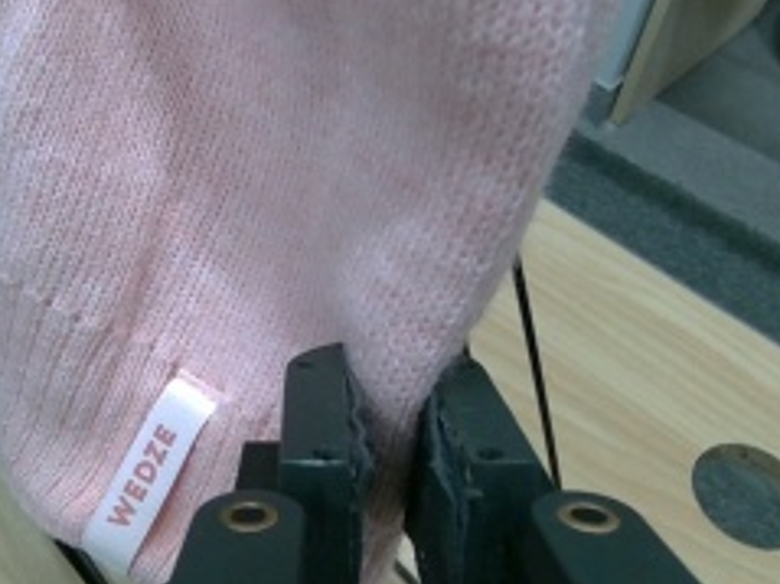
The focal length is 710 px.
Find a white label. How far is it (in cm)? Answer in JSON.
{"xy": [145, 481], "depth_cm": 14.9}
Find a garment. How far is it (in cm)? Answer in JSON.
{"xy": [187, 171], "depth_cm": 12.1}
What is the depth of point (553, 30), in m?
0.070
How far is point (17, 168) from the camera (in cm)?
11.9
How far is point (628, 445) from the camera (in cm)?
31.8
